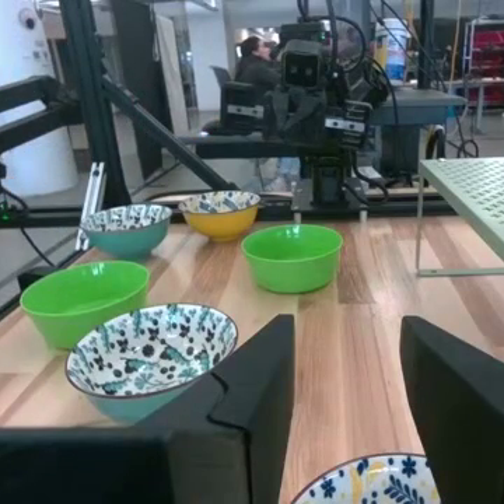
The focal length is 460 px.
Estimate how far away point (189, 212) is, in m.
0.650
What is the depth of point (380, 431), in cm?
31.6
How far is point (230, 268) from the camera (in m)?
0.587
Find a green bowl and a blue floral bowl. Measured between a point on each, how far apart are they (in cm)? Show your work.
Green bowl: at (289, 268), depth: about 49.0 cm
Blue floral bowl: at (121, 240), depth: about 58.9 cm
Offset in the image plane: about 22.4 cm
Depth offset = 58.9 - 49.0 = 9.9 cm
Distance = sqrt(offset in the image plane^2 + depth offset^2) = sqrt(22.4^2 + 9.9^2) = 24.5 cm
